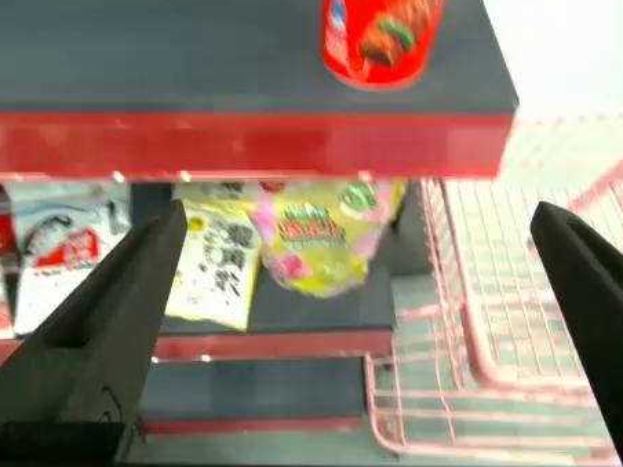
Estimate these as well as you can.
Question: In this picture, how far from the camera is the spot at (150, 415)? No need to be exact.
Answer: 38 in

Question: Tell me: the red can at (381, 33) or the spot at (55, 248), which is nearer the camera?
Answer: the red can at (381, 33)

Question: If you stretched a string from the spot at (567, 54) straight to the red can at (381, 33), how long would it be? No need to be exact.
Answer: 83 in

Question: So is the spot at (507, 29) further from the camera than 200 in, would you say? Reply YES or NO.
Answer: NO

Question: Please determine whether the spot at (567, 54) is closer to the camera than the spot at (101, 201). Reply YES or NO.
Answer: NO

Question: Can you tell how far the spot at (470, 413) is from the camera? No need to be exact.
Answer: 42 in

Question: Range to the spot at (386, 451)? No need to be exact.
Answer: 40 in

